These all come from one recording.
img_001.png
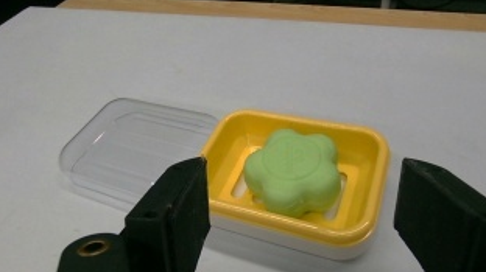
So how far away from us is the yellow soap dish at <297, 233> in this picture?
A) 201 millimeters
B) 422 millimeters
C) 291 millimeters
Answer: A) 201 millimeters
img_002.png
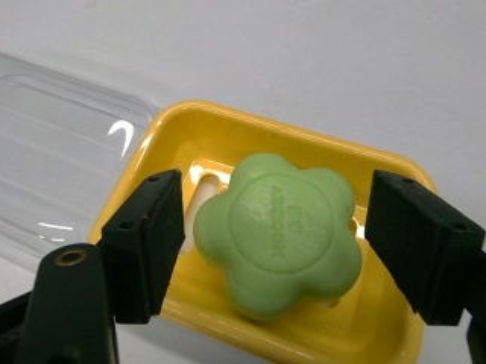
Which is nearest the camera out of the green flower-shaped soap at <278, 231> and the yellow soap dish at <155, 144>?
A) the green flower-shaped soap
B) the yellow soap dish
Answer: A) the green flower-shaped soap
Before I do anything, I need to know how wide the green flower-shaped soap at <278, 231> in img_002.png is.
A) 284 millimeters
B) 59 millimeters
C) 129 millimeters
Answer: B) 59 millimeters
